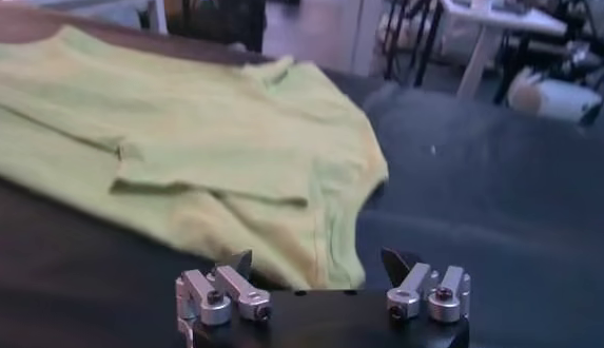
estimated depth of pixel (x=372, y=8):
1088 millimeters.
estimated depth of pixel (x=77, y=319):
209 millimeters.
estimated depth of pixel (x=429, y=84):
2807 millimeters.
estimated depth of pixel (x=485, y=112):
519 millimeters.
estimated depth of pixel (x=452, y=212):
326 millimeters.
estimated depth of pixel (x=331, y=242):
273 millimeters.
